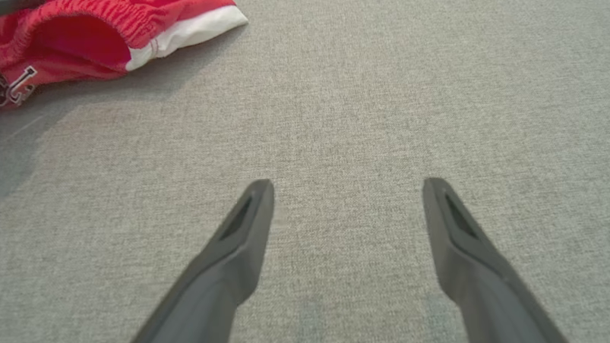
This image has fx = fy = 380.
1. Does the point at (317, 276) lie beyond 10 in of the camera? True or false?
False
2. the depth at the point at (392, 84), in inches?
8.7
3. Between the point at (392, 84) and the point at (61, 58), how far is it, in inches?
7.7
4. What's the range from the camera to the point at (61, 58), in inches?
8.9
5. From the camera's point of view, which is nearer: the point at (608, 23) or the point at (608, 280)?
point at (608, 280)
